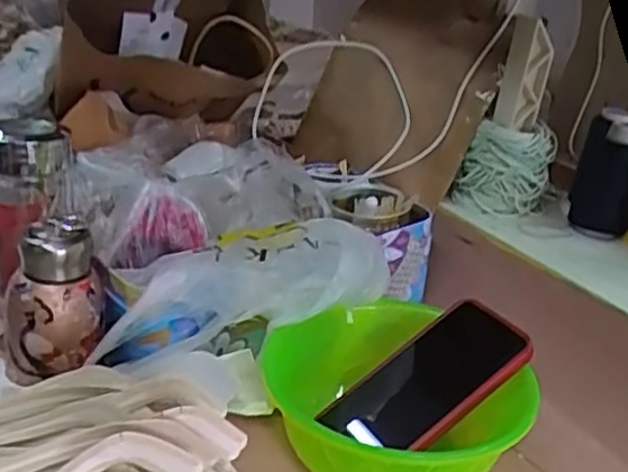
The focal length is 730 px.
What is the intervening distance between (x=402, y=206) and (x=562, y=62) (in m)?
0.39

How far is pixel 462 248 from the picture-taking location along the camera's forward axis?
0.76 m

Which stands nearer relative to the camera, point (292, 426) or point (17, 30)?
point (292, 426)

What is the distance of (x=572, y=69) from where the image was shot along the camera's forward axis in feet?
2.99

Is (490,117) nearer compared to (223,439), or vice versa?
(223,439)

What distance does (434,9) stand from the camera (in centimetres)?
82.7

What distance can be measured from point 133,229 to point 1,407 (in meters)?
0.22

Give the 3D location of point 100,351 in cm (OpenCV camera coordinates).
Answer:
(-16.2, 8.7, 55.4)

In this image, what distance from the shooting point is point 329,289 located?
549mm

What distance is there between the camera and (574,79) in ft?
2.98

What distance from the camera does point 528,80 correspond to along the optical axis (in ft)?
2.40

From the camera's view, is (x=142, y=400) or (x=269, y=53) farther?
(x=269, y=53)

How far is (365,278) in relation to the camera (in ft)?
1.84

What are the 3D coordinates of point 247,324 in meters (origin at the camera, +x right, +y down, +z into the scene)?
(-0.055, 0.073, 0.605)

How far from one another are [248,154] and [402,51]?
0.731 feet

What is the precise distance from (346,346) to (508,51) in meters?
0.37

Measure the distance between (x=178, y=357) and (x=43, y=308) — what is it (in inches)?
4.22

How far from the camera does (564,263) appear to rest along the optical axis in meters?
0.67

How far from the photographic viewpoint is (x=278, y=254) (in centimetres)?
57.1

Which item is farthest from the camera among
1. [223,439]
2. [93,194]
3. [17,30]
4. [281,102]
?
[17,30]

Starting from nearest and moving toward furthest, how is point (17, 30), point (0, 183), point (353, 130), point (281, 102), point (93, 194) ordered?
1. point (0, 183)
2. point (93, 194)
3. point (353, 130)
4. point (281, 102)
5. point (17, 30)

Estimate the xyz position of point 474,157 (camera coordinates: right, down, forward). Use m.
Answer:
(0.167, -0.081, 0.759)

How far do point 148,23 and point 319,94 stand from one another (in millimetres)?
225
